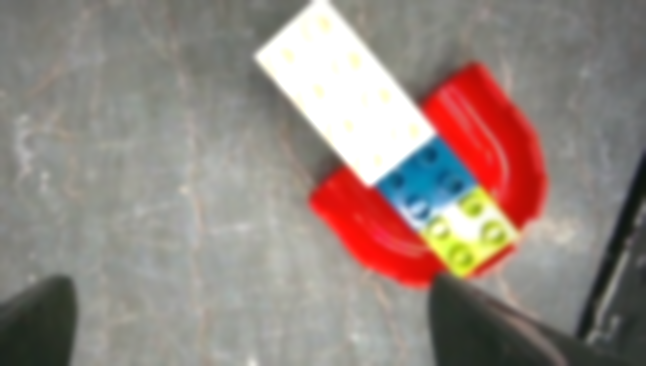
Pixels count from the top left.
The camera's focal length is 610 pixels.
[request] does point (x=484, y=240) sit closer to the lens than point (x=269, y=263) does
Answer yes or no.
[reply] yes
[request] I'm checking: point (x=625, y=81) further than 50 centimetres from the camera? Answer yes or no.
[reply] no
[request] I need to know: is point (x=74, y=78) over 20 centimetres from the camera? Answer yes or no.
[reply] yes
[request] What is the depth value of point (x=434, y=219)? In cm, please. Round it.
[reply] 26 centimetres
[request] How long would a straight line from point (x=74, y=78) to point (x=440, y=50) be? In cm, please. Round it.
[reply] 18 centimetres
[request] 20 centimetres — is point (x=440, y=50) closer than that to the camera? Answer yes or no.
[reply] no
